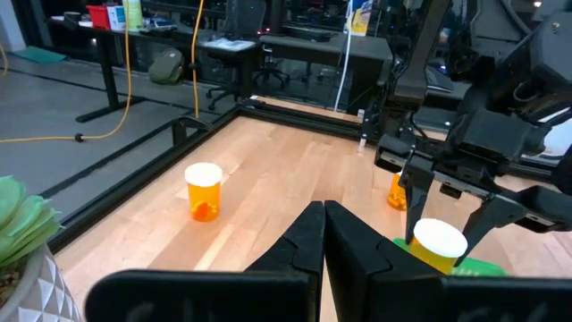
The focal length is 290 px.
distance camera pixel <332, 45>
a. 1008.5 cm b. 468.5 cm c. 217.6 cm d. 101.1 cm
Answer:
d
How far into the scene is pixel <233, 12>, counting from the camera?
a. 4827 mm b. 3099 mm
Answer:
b
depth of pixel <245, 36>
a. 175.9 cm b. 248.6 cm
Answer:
b
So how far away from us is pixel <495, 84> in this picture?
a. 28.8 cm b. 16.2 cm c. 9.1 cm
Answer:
a
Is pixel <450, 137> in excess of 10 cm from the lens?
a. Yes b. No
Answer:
a
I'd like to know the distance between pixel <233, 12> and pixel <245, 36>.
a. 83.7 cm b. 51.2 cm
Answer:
a
